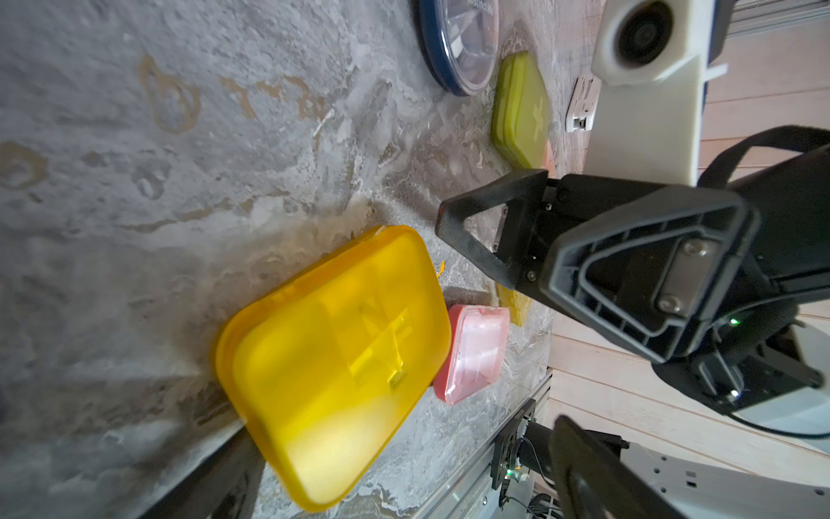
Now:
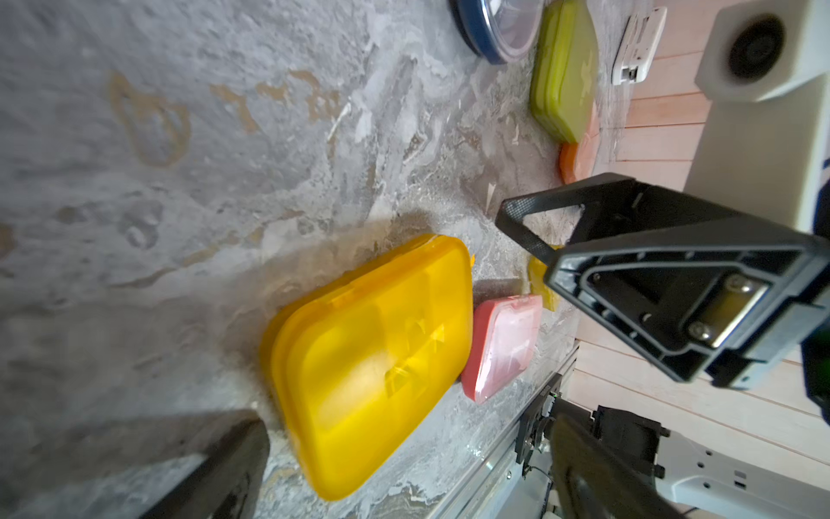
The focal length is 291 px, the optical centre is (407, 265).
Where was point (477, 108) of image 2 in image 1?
[444, 131]
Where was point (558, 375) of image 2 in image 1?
[532, 400]
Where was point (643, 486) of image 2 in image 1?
on the gripper
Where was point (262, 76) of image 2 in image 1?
[262, 76]
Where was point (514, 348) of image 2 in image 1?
[482, 353]
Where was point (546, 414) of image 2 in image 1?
[521, 437]
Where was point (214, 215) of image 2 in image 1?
[213, 181]
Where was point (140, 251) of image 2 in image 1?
[147, 201]
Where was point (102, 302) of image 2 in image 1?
[109, 238]
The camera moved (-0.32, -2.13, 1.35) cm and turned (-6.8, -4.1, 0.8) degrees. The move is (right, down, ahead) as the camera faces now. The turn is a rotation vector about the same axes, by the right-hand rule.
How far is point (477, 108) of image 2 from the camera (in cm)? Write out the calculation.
Match in image 1: (444, 131)
Lens distortion: small, but non-square pixels can throw off triangulation
Estimated depth ≈ 15.9 cm
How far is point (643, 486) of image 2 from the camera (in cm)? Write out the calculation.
Match in image 1: it moves with the camera, so can't triangulate
Estimated depth ≈ 6.4 cm
